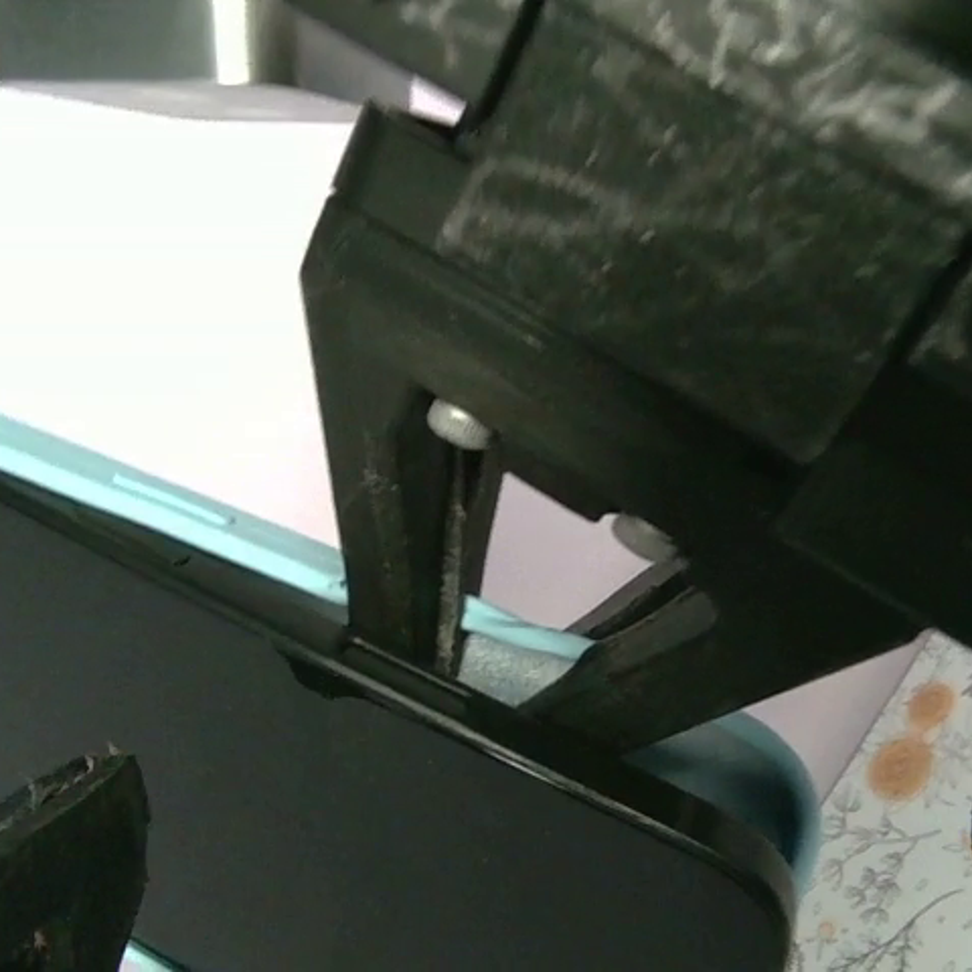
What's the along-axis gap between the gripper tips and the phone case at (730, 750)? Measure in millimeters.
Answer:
10 millimeters
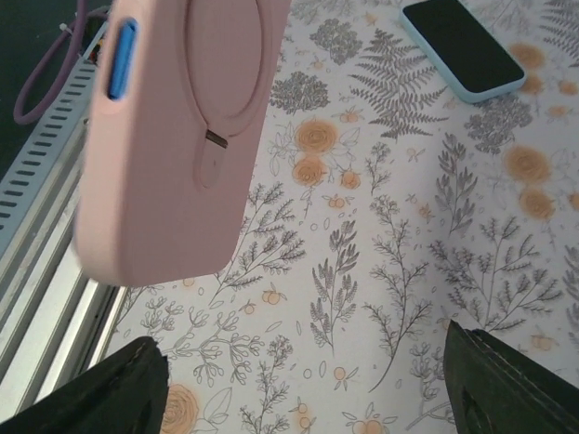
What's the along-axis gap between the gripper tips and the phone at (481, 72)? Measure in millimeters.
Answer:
357 millimeters
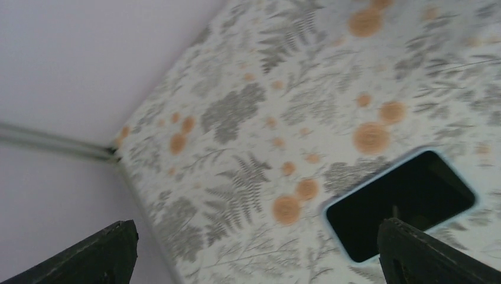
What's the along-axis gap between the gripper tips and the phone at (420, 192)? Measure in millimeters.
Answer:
165 millimeters
